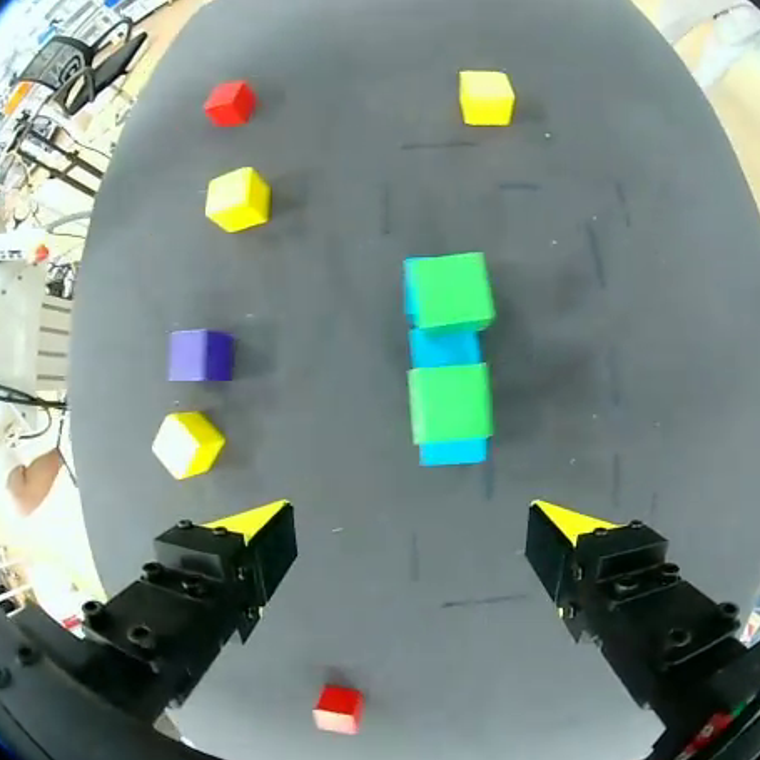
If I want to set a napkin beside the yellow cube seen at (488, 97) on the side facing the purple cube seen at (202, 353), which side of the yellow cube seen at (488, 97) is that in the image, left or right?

left

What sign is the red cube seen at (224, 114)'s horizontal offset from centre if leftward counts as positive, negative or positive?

positive

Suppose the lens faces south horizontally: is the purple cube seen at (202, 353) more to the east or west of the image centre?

east

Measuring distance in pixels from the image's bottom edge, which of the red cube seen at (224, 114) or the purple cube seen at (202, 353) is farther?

the red cube

